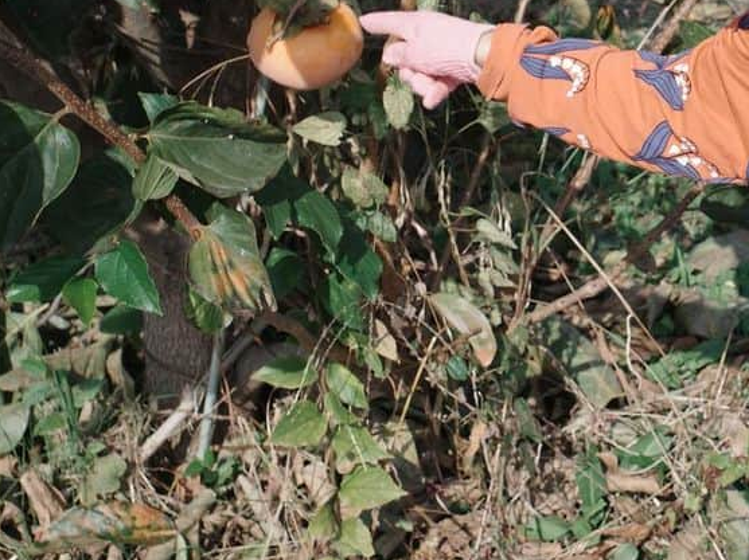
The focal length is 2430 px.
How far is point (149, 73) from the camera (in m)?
1.93
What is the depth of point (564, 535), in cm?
209.4
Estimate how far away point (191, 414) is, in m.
2.01
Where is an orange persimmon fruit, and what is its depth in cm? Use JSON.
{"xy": [305, 50], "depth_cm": 166.4}
